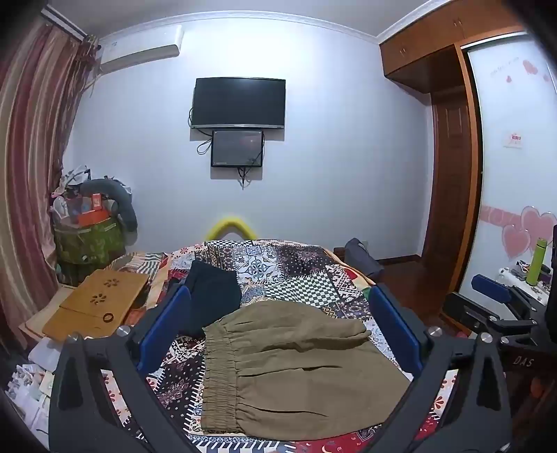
> Is the bed near (296, 268) or is the dark garment near (212, 296) the farther one from the camera?
the bed
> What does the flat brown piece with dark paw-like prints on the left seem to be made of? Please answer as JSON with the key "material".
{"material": "cardboard"}
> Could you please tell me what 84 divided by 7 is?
84 divided by 7 is 12.
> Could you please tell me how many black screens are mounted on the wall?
There are two black screens mounted on the wall.
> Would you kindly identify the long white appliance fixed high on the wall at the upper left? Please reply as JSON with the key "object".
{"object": "air conditioner"}
